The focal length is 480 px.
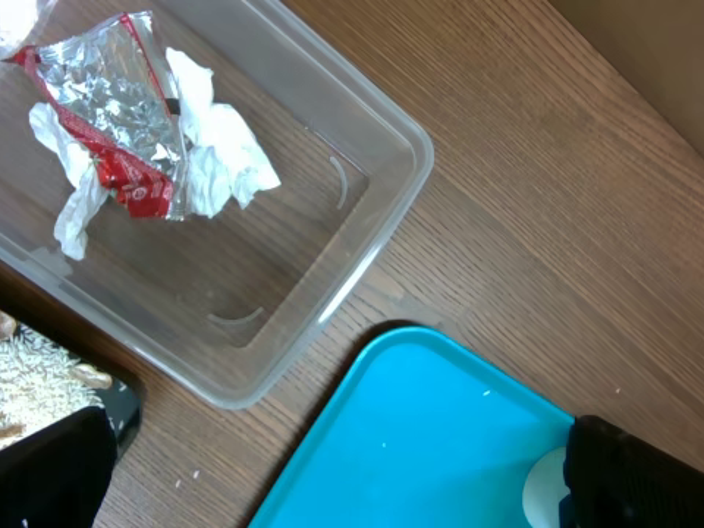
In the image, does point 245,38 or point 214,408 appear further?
point 214,408

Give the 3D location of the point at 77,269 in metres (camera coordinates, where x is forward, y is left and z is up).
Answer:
(0.320, 0.188, -0.004)

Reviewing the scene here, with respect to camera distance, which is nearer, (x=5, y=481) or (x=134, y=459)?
(x=5, y=481)

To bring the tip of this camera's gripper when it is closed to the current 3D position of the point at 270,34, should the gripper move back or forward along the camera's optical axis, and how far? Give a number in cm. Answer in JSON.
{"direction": "forward", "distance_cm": 16.0}

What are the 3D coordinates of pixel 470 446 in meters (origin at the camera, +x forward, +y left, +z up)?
(0.372, -0.092, -0.143)

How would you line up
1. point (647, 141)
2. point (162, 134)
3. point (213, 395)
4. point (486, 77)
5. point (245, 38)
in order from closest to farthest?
1. point (213, 395)
2. point (162, 134)
3. point (245, 38)
4. point (486, 77)
5. point (647, 141)

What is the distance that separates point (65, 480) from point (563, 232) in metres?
0.39

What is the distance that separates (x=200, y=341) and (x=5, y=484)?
10.99 inches

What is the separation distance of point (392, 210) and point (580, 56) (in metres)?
0.25

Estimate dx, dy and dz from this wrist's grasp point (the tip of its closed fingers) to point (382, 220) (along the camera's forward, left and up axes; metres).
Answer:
(0.170, -0.019, 0.058)

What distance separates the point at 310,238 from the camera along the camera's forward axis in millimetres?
350

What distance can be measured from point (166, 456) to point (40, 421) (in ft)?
0.28

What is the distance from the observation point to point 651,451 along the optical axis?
0.08 metres

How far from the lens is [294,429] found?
34.9cm

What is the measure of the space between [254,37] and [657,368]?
40.8cm

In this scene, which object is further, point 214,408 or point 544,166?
point 544,166

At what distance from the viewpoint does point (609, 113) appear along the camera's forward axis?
15.61 inches

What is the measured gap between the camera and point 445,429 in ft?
1.21

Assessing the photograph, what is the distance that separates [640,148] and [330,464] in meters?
0.36

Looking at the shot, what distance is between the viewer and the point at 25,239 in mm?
315

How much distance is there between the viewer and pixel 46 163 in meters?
0.32

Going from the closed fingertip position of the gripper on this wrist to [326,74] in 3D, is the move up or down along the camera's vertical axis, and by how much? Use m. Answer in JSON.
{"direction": "up", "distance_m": 0.136}

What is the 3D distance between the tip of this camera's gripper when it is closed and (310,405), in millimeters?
267

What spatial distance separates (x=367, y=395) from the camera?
0.36m

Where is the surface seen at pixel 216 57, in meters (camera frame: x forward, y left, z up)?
(0.337, 0.097, 0.147)

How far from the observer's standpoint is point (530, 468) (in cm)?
38.2

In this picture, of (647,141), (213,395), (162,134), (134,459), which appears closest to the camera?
(213,395)
